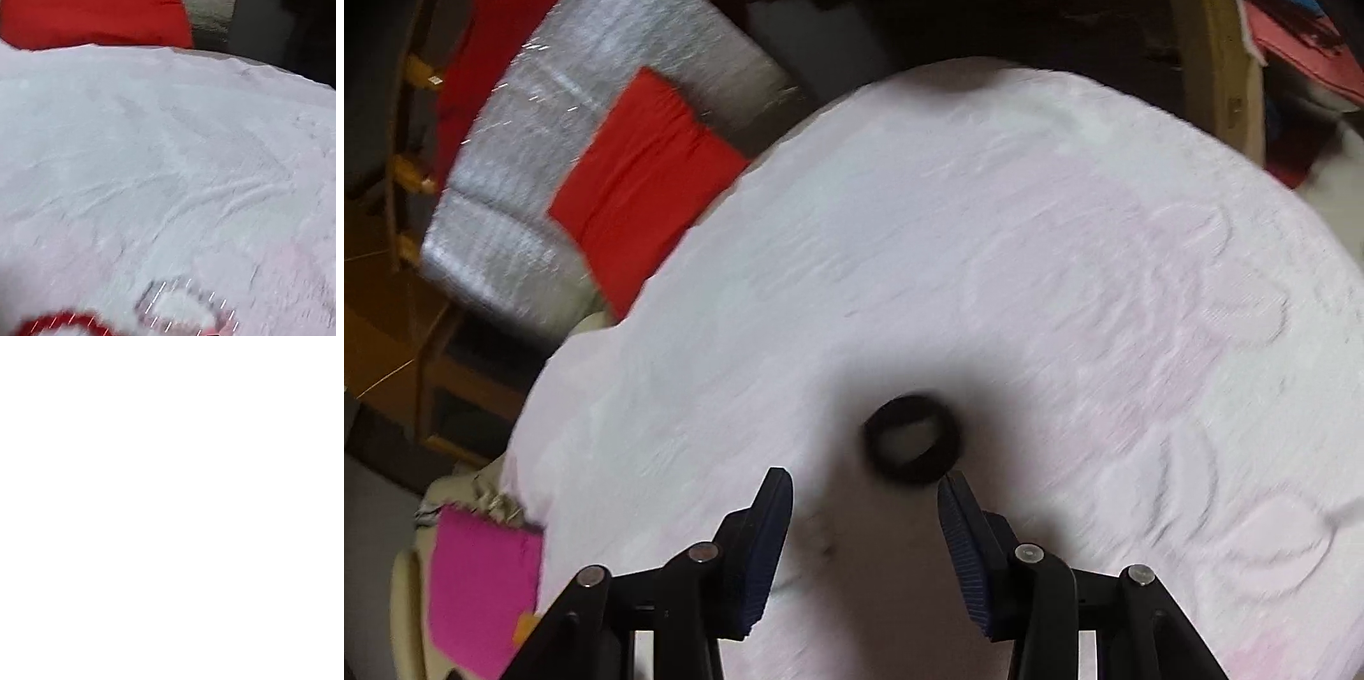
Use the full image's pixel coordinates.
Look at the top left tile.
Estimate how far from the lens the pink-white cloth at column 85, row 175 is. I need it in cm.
Roughly 24.7 cm.
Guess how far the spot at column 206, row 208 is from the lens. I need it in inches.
I'd say 9.3 in.
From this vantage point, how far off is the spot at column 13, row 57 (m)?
That's 0.453 m.
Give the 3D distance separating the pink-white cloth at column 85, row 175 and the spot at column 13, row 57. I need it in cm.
Roughly 30.9 cm in a straight line.
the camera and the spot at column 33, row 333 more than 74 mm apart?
Yes
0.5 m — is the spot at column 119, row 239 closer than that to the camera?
Yes
